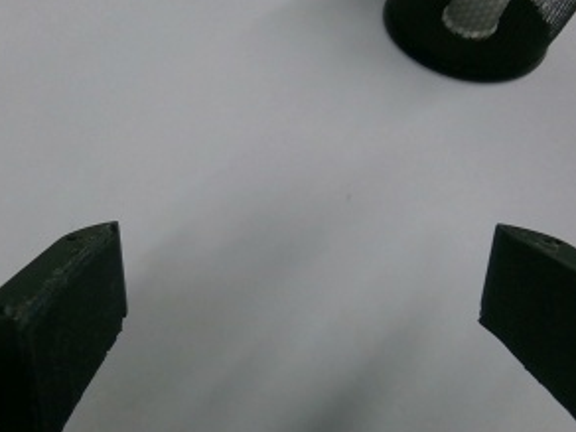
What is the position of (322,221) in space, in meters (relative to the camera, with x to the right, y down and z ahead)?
(0.013, 0.002, 0.164)

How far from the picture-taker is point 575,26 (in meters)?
0.23

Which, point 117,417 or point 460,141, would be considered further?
point 460,141

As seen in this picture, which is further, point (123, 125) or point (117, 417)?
point (123, 125)

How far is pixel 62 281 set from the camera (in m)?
0.07

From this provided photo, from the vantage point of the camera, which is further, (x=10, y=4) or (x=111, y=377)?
(x=10, y=4)

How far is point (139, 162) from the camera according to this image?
0.562 feet

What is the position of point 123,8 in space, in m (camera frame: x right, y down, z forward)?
(-0.087, -0.109, 0.218)

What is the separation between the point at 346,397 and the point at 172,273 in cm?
7.1

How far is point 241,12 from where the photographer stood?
222 millimetres

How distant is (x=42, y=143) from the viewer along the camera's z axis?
17.3cm

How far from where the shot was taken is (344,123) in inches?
7.42

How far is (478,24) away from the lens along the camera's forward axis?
194 mm

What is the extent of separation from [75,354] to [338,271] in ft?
0.33

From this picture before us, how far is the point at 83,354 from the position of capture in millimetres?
73

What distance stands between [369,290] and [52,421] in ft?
0.36

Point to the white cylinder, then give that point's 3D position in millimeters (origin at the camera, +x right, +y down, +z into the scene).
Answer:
(478, 8), at (82, -90, 189)
